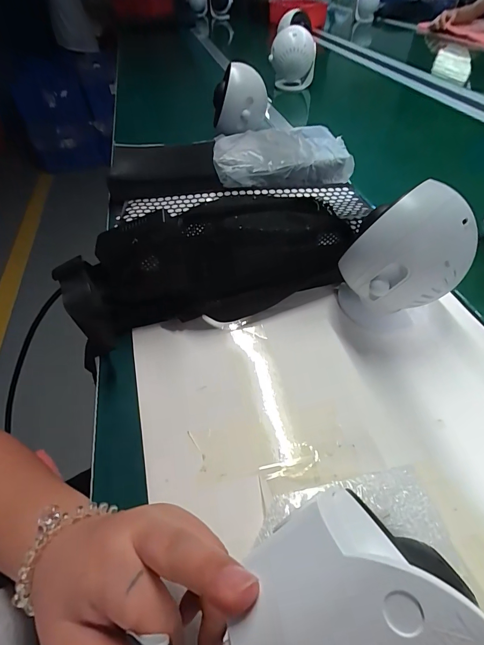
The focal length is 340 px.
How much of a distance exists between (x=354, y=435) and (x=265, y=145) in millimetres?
458

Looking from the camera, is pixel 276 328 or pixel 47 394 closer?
pixel 276 328

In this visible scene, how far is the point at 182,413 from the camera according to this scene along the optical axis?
11.57 inches

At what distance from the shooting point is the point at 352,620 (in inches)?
4.03

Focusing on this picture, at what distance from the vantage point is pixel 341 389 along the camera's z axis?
0.303m

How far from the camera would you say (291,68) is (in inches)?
33.36

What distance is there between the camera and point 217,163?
0.489m

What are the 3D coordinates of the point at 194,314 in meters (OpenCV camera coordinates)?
(-0.050, -0.008, 0.359)

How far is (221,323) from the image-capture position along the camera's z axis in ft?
1.167

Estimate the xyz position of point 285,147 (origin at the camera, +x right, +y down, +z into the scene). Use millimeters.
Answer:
(69, -274, 537)

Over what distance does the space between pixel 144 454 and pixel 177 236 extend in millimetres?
195

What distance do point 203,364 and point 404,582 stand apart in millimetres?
243

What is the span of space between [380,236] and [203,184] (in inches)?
12.55

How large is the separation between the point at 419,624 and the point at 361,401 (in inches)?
8.14

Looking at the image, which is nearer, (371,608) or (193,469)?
(371,608)

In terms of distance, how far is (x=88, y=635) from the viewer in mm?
147

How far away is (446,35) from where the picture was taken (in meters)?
1.408

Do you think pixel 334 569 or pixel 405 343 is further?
pixel 405 343

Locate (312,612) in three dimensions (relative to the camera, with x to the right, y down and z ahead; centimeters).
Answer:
(2.2, 9.0, 10.6)

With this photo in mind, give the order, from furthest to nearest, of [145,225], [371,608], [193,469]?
[145,225] > [193,469] > [371,608]

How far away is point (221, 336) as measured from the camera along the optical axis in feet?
1.157

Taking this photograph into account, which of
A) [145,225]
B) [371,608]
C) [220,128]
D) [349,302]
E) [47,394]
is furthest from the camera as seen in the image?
[47,394]

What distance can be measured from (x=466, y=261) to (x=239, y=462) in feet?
0.808
